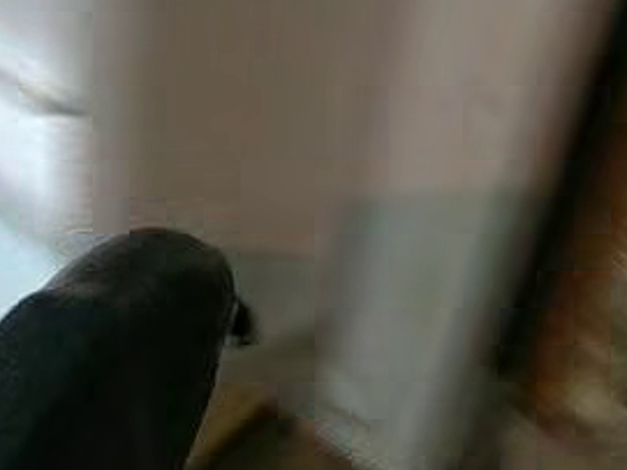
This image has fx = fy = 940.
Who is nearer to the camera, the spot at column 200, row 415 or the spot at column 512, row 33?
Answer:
spot at column 200, row 415
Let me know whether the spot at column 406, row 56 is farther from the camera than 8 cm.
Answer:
Yes.
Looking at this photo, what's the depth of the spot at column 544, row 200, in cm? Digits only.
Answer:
15.3
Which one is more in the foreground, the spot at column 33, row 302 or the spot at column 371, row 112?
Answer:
spot at column 33, row 302
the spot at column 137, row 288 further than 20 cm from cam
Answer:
No.
